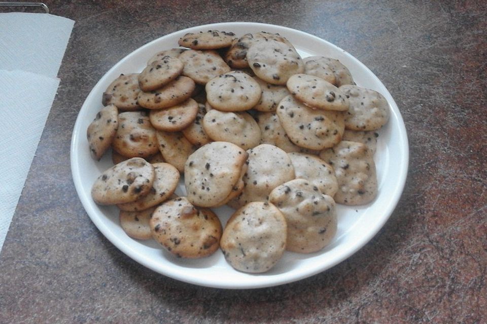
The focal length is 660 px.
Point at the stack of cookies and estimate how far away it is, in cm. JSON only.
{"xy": [237, 148], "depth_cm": 51.4}
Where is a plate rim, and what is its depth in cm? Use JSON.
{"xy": [263, 280], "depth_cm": 48.4}
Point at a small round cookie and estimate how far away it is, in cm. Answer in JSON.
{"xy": [306, 215], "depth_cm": 49.7}
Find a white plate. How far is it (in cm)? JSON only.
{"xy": [215, 265], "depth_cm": 50.2}
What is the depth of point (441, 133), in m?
0.607
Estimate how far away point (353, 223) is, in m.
0.528
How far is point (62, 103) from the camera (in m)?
0.629
